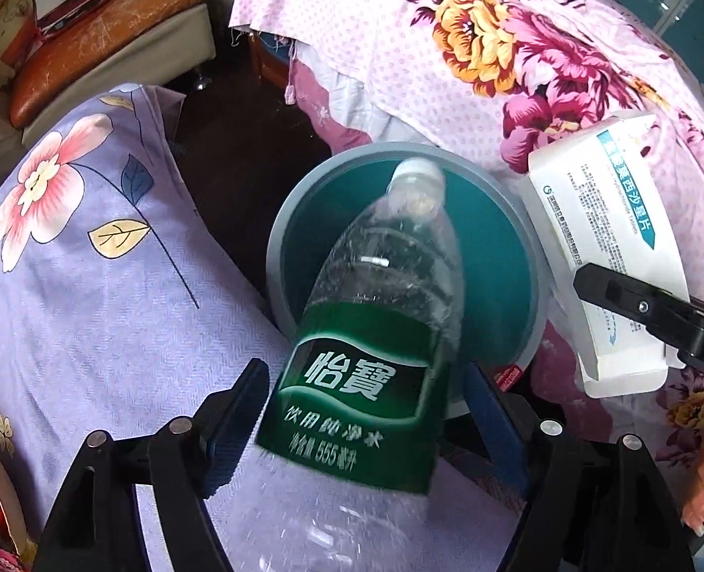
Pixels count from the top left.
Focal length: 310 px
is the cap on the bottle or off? it's on
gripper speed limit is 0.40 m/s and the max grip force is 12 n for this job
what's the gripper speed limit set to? 0.40 m/s
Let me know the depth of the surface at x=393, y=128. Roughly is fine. It's 386 mm away.
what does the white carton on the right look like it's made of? thin cardboard
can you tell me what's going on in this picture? a gripper is holding a clear water bottle with a green label over a round bin, with flowery purple and pink fabric around it and a white carton off to the right.
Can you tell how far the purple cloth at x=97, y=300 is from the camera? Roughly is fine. Roughly 147 mm from the viewpoint.
